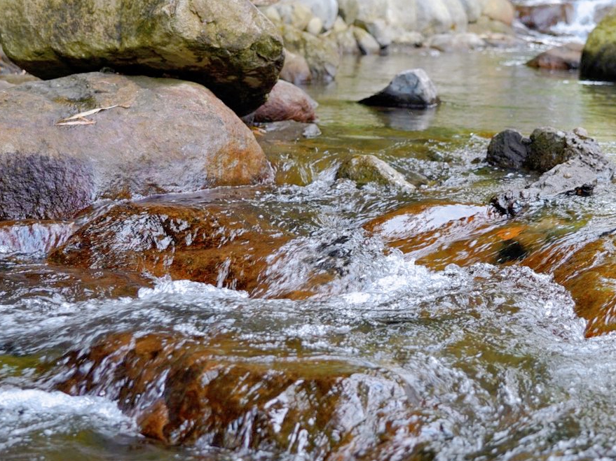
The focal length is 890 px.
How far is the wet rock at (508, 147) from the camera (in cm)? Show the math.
Edges: (489, 143), (527, 155)
True size ≈ 25.1 cm
Size in the image = √((527 − 489)² + (155 − 143)²) = 40 px
Depth = focal length × true size / size in the image = 890 × 25.1 / 40 = 558.5 cm
